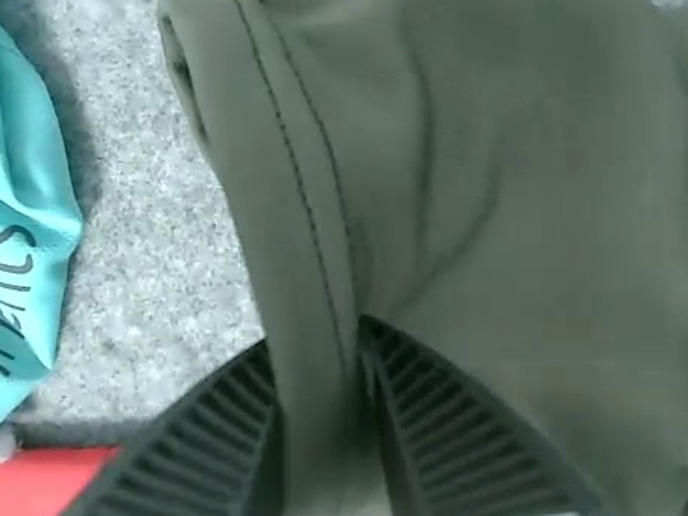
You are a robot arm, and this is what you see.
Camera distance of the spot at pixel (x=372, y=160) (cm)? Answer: 13.8 centimetres
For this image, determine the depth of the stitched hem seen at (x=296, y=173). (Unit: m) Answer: 0.110 metres
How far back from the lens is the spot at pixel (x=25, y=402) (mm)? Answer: 228 millimetres
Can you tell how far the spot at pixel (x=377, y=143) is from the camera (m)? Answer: 0.136 metres
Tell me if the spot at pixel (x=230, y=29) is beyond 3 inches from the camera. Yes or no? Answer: yes
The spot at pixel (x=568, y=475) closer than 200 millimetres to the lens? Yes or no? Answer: yes
